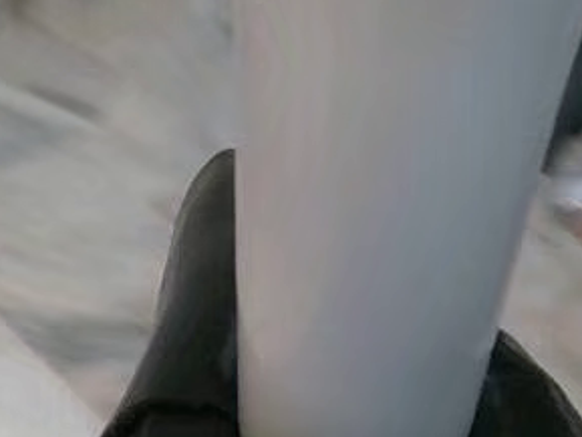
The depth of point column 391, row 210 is 0.057m.
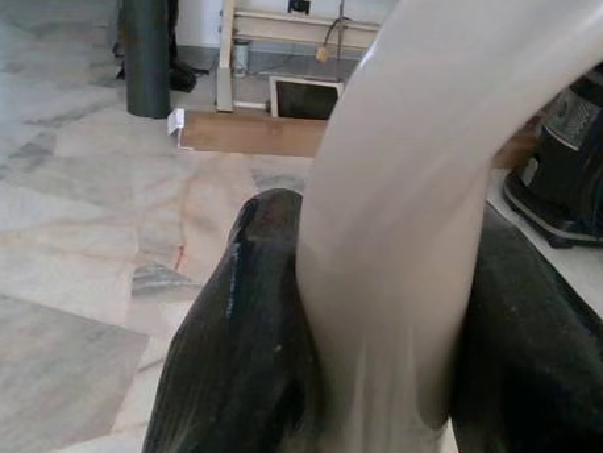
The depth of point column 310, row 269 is 0.063m.
